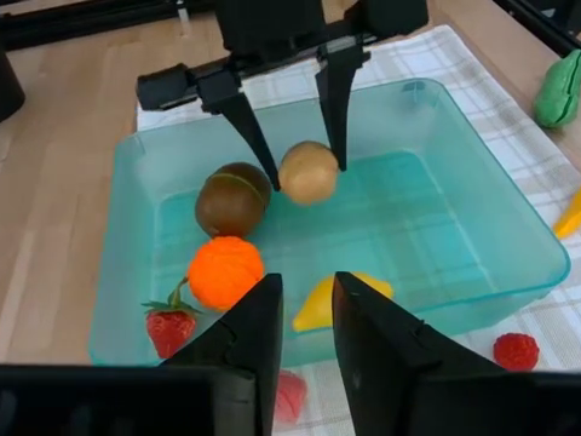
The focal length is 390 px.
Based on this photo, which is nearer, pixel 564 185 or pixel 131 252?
pixel 131 252

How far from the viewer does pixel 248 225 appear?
11.37 inches

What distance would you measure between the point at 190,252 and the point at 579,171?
0.322m

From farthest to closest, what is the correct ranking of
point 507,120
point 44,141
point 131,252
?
point 44,141, point 507,120, point 131,252

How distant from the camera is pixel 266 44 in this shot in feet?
0.745

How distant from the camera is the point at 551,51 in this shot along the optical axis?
17.33 inches

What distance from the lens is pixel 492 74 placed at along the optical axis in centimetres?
42.2

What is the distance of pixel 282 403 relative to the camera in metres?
0.209

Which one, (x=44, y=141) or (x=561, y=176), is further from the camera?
(x=44, y=141)

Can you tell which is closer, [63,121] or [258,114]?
[258,114]

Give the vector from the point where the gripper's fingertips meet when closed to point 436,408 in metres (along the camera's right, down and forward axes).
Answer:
(0.014, 0.005, -0.058)

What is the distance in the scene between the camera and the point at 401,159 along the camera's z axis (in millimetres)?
350

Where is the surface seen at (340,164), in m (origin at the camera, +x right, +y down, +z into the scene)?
(0.035, -0.038, 0.282)

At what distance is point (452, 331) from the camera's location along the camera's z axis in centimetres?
23.8

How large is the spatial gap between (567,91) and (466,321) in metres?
0.255

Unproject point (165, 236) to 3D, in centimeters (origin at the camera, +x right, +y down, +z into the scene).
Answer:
(-10.4, 1.6, 31.9)

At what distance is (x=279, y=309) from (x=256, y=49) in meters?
0.185

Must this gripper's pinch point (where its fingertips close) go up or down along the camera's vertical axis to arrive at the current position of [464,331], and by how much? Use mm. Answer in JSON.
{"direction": "down", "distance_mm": 49}

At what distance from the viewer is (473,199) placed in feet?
0.956

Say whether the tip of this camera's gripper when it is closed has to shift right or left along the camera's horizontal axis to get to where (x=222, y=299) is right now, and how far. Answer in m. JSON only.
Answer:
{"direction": "left", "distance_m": 0.050}

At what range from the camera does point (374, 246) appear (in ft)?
0.975

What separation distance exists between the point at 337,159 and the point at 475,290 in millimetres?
129

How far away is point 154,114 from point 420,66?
298 mm

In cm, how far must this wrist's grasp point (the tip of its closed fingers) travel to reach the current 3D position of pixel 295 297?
17.0

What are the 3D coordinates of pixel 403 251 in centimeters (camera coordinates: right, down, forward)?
(8.3, 2.5, 29.2)

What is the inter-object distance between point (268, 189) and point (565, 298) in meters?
0.214

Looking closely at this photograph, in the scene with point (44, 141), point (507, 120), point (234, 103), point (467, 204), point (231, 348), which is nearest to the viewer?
point (231, 348)
